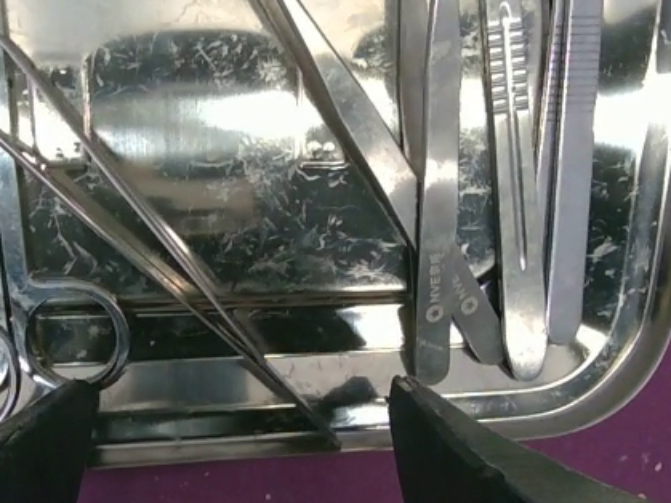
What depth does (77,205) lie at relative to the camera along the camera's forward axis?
0.139m

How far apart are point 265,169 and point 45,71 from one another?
0.053 m

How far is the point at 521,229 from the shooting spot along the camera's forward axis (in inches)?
6.43

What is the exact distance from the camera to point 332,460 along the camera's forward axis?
6.52 inches

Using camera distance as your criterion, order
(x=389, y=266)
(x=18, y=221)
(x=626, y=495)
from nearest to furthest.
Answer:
1. (x=626, y=495)
2. (x=18, y=221)
3. (x=389, y=266)

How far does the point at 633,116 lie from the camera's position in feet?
0.544

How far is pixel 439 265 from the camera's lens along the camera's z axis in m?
0.159

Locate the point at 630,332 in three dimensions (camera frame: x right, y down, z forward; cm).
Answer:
(8.0, 2.2, 17.6)

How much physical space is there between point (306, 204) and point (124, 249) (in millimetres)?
45

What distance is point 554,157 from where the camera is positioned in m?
0.163

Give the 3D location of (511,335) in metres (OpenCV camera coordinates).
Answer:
(0.046, 0.022, 0.168)

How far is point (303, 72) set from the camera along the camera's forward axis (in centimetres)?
14.6

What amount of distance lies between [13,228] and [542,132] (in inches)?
5.08

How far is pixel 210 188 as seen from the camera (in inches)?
5.74

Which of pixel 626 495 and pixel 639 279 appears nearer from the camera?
pixel 626 495

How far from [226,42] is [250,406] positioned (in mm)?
88

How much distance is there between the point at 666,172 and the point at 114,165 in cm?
13.9

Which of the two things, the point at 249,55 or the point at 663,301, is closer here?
the point at 249,55

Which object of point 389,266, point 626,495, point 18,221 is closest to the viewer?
point 626,495

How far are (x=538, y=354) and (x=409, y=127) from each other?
0.070 metres

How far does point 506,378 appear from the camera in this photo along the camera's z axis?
172 millimetres

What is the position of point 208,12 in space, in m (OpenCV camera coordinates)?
(-0.028, -0.053, 0.139)
